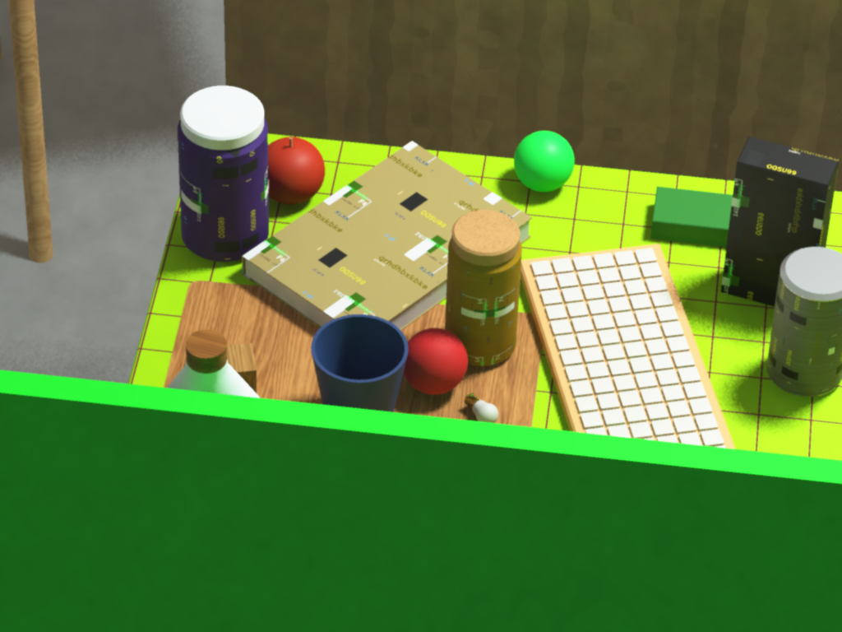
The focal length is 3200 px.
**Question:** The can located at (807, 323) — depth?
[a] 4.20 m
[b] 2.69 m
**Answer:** b

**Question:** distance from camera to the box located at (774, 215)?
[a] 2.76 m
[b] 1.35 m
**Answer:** a

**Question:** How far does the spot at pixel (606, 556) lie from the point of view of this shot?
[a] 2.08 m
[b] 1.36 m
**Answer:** a

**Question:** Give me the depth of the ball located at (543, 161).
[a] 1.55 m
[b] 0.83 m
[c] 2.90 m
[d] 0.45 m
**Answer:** c

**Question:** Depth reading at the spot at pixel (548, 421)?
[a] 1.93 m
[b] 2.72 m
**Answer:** b

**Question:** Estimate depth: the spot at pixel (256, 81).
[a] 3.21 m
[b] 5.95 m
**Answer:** a

